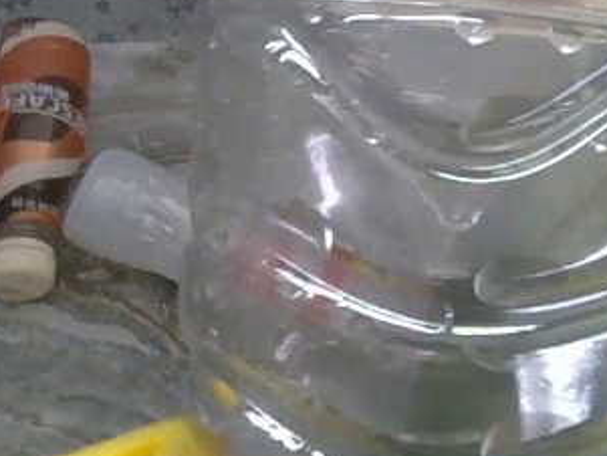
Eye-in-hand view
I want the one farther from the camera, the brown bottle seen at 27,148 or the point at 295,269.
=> brown bottle seen at 27,148
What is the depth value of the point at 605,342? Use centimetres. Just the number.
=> 7.2
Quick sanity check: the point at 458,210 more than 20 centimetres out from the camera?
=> No.
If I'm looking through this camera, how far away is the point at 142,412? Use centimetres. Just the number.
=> 39.6
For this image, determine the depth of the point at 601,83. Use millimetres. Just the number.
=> 69
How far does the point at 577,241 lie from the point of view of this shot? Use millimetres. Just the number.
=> 70
